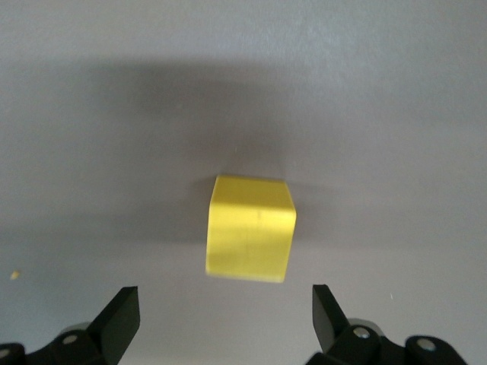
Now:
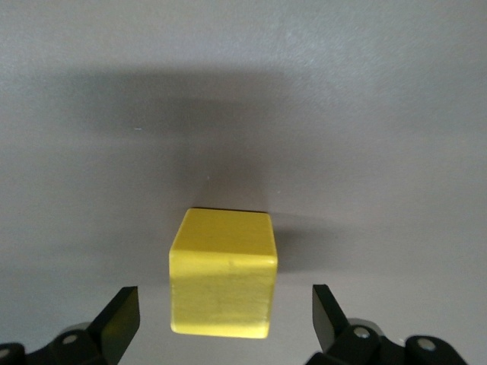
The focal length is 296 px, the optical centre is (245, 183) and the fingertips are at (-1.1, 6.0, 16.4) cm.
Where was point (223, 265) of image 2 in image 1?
[253, 215]
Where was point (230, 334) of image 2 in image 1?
[254, 278]
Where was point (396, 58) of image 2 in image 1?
[397, 52]
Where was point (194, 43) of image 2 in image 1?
[231, 35]
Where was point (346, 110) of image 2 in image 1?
[354, 95]
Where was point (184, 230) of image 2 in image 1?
[218, 188]
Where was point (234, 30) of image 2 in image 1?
[265, 24]
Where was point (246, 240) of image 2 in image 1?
[271, 198]
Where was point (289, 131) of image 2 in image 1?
[306, 112]
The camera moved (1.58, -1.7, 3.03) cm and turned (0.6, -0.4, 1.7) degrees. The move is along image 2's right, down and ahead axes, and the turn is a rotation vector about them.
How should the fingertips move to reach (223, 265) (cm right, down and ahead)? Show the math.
Match in image 1: (253, 215)
Lens distortion: small
With the camera's turn undone = (253, 215) rotated by (-0.6, 0.4, -1.7) degrees = (256, 218)
Parallax in y = 218 - 265 = -47 px
Pixels from centre = 218 - 183 = 35 px
Depth = (focal length * move down - pixels from centre * move ahead) / parallax = (296 * (-1.7) - 35 * 3.03) / (-47) = (-503.2 - 106.05) / (-47) = -609.25 / (-47) = 13.0 cm
Right of the camera = (x - centre x) * depth / focal length = (223 - 245) * 13.0 / 296 = -1.0 cm
Down from the camera = (y - centre y) * depth / focal length = (265 - 183) * 13.0 / 296 = 3.6 cm
Offset = (right, down, depth) - fingertips = (-1.0, 3.6, 13.0) - (-1.1, 6.0, 16.4) = (0.1, -2.4, -3.4) cm
If I closed now, would that point be between the fingertips? no
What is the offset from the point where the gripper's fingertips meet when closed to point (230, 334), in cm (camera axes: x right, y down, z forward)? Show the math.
Match in image 1: (254, 278)
Lens distortion: small
With the camera's turn undone = (254, 278) rotated by (-0.6, 0.4, -1.7) degrees = (259, 281)
Parallax in y = 281 - 334 = -53 px
Pixels from centre = 281 - 183 = 98 px
Depth = (focal length * move down - pixels from centre * move ahead) / parallax = (296 * (-1.7) - 98 * 3.03) / (-53) = (-503.2 - 296.94) / (-53) = -800.14 / (-53) = 15.1 cm
Right of the camera = (x - centre x) * depth / focal length = (230 - 245) * 15.1 / 296 = -0.8 cm
Down from the camera = (y - centre y) * depth / focal length = (334 - 183) * 15.1 / 296 = 7.7 cm
Offset = (right, down, depth) - fingertips = (-0.8, 7.7, 15.1) - (-1.1, 6.0, 16.4) = (0.3, 1.7, -1.3) cm
If I closed now, would that point be between the fingertips? maybe
